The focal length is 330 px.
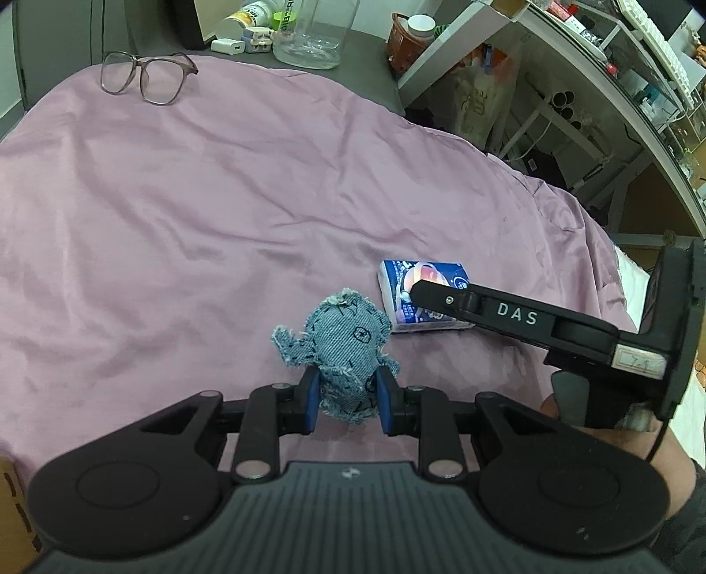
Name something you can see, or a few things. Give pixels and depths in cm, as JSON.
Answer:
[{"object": "small denim stuffed toy", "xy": [342, 349], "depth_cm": 14.3}]

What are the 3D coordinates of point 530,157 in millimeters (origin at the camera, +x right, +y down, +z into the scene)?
(549, -413, 828)

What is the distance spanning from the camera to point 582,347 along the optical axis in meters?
0.125

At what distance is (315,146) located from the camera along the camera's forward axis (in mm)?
285

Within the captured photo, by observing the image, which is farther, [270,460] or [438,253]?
[438,253]

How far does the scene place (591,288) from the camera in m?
0.311

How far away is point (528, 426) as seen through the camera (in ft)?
0.250

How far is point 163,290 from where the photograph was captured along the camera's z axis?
0.605 feet

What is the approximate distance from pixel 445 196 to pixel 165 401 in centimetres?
29.5

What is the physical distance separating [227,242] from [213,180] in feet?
0.193

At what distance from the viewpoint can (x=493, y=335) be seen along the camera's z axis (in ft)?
0.816

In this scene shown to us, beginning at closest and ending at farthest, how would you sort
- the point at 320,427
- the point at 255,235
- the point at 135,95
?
the point at 320,427, the point at 255,235, the point at 135,95

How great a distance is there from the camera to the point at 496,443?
2.70 inches

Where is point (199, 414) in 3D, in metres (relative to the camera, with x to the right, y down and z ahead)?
(-0.041, 0.033, 0.079)

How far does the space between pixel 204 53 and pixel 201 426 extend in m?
0.573

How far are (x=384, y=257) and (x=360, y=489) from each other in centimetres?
20.9

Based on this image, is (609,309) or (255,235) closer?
(255,235)

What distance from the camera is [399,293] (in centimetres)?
22.4
